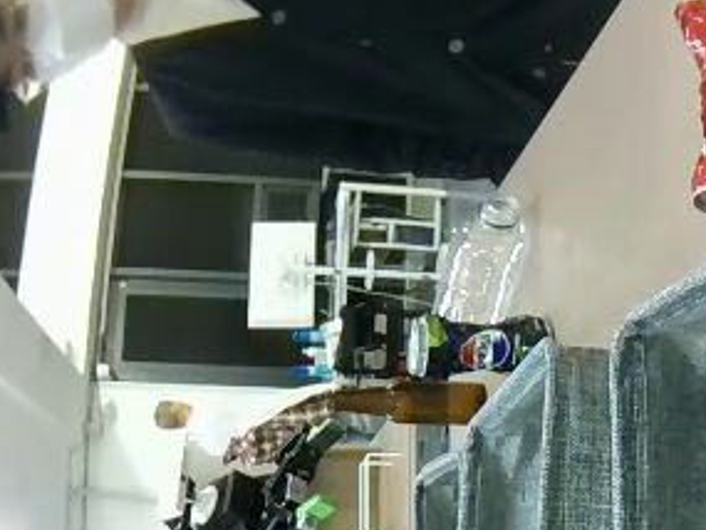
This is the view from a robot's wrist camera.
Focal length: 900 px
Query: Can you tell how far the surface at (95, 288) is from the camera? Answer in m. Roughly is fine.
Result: Around 5.41 m.
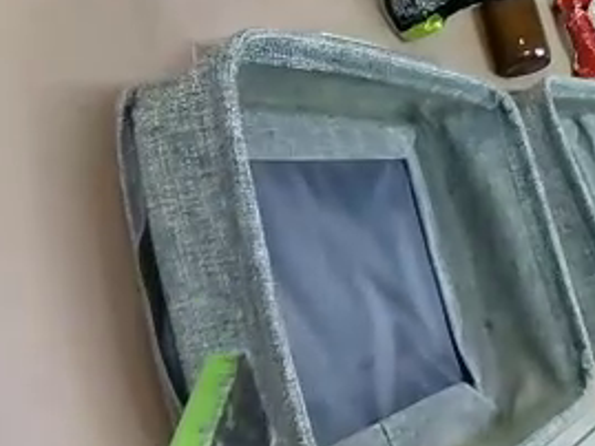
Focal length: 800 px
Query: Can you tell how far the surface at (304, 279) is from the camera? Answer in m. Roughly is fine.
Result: Around 0.43 m.
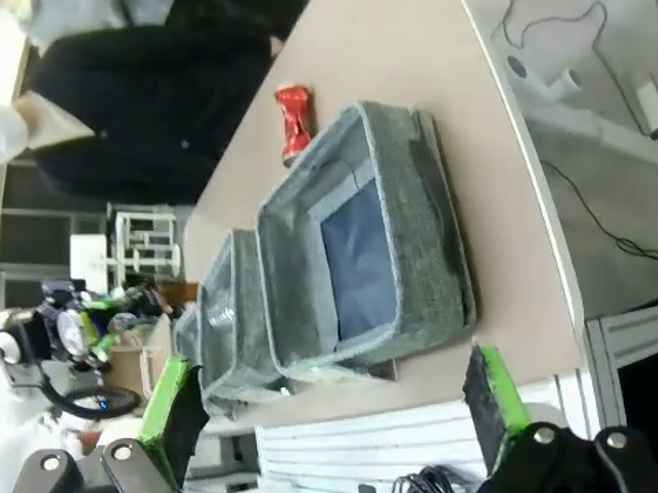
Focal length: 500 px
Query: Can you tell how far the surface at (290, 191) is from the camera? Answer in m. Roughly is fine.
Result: Around 0.61 m.
